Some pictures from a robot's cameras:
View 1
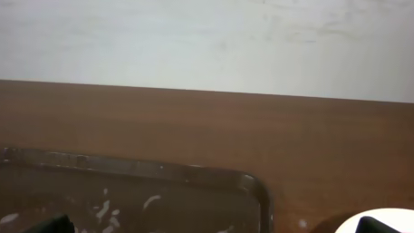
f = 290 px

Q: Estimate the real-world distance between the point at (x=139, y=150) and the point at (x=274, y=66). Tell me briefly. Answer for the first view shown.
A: 12.9 inches or so.
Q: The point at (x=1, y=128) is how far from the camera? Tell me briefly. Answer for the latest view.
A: About 20.2 inches.
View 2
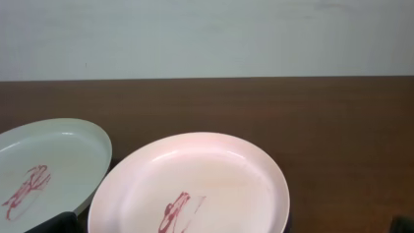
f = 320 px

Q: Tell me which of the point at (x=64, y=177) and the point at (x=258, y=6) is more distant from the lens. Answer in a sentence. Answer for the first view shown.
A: The point at (x=258, y=6) lies farther out.
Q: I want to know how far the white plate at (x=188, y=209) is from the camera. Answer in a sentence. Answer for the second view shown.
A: That's 12.5 inches.
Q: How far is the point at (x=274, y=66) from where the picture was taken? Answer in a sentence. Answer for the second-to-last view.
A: Its depth is about 23.8 inches.
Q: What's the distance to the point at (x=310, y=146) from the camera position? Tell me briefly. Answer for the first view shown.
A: 17.7 inches, roughly.
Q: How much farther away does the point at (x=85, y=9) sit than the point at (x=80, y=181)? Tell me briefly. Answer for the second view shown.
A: Around 9.6 inches, I think.
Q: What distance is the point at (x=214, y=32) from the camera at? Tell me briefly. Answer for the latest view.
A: 23.7 inches from the camera.
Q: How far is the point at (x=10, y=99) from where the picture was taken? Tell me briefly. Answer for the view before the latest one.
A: 24.5 inches.
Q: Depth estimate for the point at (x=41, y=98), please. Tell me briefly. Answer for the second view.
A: 24.5 inches, roughly.
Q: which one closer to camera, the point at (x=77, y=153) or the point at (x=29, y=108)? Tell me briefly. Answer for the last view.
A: Closer: the point at (x=77, y=153)
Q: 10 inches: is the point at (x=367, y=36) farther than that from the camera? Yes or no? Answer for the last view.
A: Yes.
